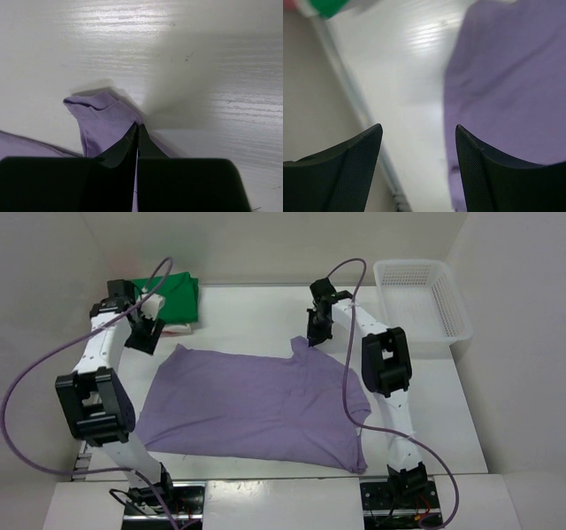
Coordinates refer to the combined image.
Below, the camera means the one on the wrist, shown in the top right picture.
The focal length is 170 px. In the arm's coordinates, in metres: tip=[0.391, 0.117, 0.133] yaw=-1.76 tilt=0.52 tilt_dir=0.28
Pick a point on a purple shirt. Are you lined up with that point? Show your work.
Purple shirt: pixel (508, 88)
Going straight down, the gripper lands at: (440, 87)
Gap right in the picture ≈ 0.090 m
Gap up in the picture ≈ 0.006 m
Picture right, in the arm's axes = (cos(yaw), sin(yaw)) = (cos(-1.76), sin(-1.76)) = (-0.188, -0.982)
Picture up, in the arm's axes = (-sin(yaw), cos(yaw)) = (0.982, -0.188)
Move = gap right × picture right + gap up × picture up = 0.090 × (-0.188, -0.982) + 0.006 × (0.982, -0.188) = (-0.011, -0.090) m
New position = tip + move = (0.391, 0.117) + (-0.011, -0.090) = (0.380, 0.027) m
Length of the move = √((-0.011)² + (-0.090)²) = 0.091 m
Lined up (within 0.02 m)? 0.091 ≥ 0.02, so no
